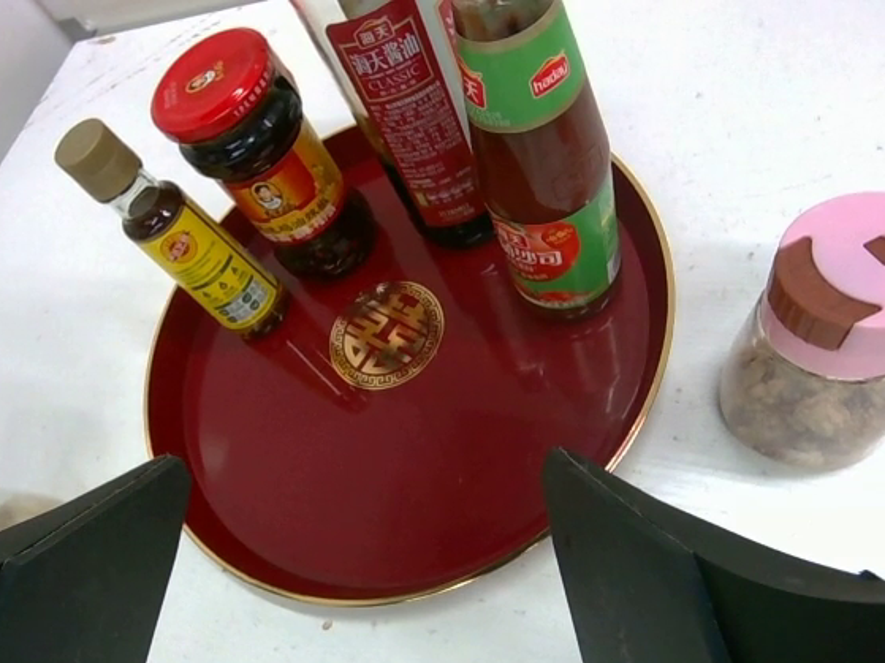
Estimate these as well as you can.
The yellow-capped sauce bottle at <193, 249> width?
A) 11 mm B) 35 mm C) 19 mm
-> B)
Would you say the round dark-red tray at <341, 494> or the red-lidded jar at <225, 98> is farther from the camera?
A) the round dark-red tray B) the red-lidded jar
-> A)
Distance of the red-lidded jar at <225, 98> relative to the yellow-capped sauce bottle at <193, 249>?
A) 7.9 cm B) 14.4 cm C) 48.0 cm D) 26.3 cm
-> A)
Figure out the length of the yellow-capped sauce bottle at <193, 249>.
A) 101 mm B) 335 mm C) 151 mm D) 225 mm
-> C)
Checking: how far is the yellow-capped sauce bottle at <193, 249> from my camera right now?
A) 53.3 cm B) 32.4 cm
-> B)
